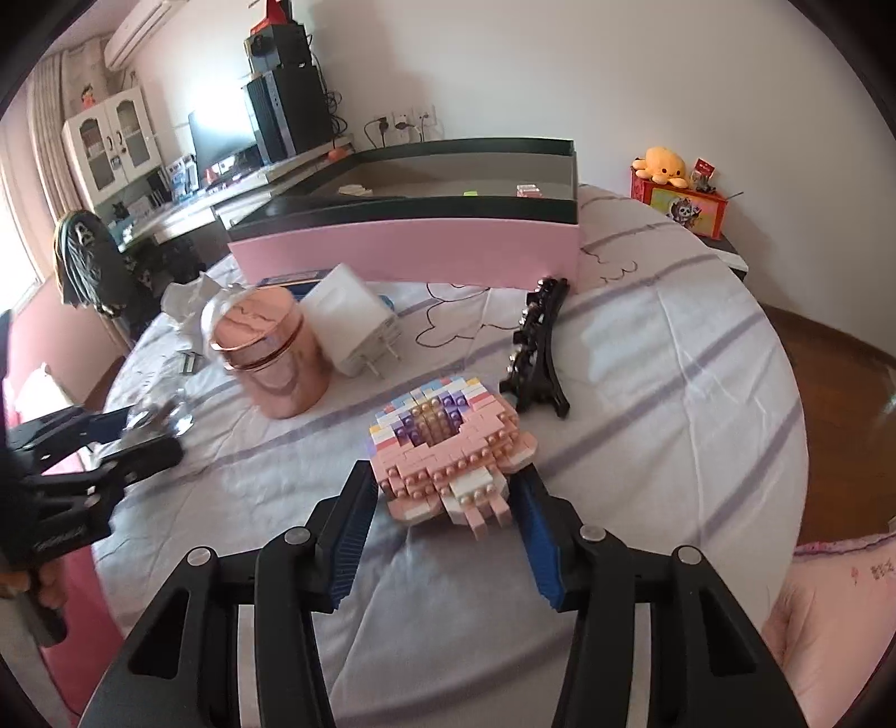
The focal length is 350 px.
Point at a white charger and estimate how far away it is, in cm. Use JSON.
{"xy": [356, 327], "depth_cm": 16.3}
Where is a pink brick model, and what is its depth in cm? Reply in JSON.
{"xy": [449, 441], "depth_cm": 10.3}
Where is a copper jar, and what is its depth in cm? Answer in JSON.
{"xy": [266, 342], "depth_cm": 13.2}
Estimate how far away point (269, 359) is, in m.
0.137
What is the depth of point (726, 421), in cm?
11.6
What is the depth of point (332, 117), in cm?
109.2
